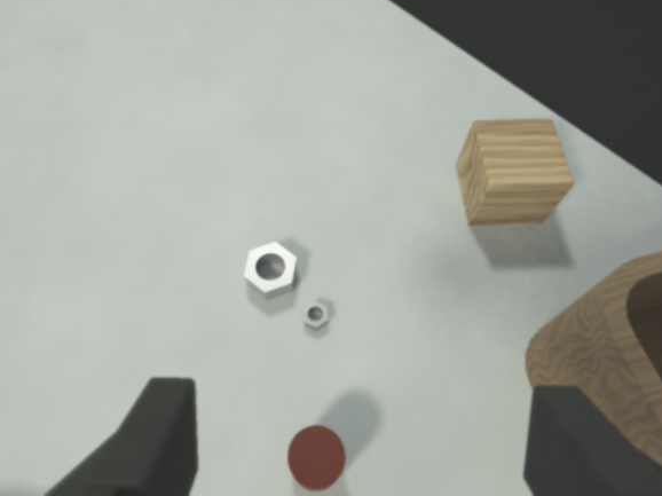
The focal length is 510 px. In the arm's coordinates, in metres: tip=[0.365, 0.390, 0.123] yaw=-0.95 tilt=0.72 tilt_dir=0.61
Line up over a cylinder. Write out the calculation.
Cylinder: pixel (316, 457)
Where the gripper would land if lowered vertically: (337, 467)
Gap right in the image ≈ -0.008 m
Gap up in the image ≈ 0.004 m
Image right, in the arm's axes = (cos(yaw), sin(yaw)) = (cos(-0.95), sin(-0.95)) = (0.582, -0.813)
Image up, in the arm's axes = (-sin(yaw), cos(yaw)) = (0.813, 0.582)
Move = gap right × image right + gap up × image up = -0.008 × (0.582, -0.813) + 0.004 × (0.813, 0.582) = (-0.001, 0.009) m
New position = tip + move = (0.365, 0.390) + (-0.001, 0.009) = (0.364, 0.399) m
Length of the move = √((-0.001)² + 0.009²) = 0.009 m
Lined up before moving (within 0.02 m)? 0.009 < 0.02, so yes
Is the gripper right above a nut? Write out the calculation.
Nut: pixel (312, 308)
Where the gripper would land if lowered vertically: (337, 467)
Gap right in the image ≈ -0.012 m
Gap up in the image ≈ 0.078 m
Image right, in the arm's axes = (cos(yaw), sin(yaw)) = (cos(-0.95), sin(-0.95)) = (0.582, -0.813)
Image up, in the arm's axes = (-sin(yaw), cos(yaw)) = (0.813, 0.582)
Move = gap right × image right + gap up × image up = -0.012 × (0.582, -0.813) + 0.078 × (0.813, 0.582) = (0.056, 0.055) m
New position = tip + move = (0.365, 0.390) + (0.056, 0.055) = (0.421, 0.445) m
Length of the move = √(0.056² + 0.055²) = 0.078 m
Lined up (within 0.02 m)? 0.078 ≥ 0.02, so no
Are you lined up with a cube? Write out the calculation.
Cube: pixel (512, 172)
Where the gripper would land if lowered vertically: (337, 467)
Gap right in the image ≈ 0.092 m
Gap up in the image ≈ 0.141 m
Image right, in the arm's axes = (cos(yaw), sin(yaw)) = (cos(-0.95), sin(-0.95)) = (0.582, -0.813)
Image up, in the arm's axes = (-sin(yaw), cos(yaw)) = (0.813, 0.582)
Move = gap right × image right + gap up × image up = 0.092 × (0.582, -0.813) + 0.141 × (0.813, 0.582) = (0.168, 0.007) m
New position = tip + move = (0.365, 0.390) + (0.168, 0.007) = (0.533, 0.397) m
Length of the move = √(0.168² + 0.007²) = 0.168 m
Lined up (within 0.02 m)? 0.168 ≥ 0.02, so no
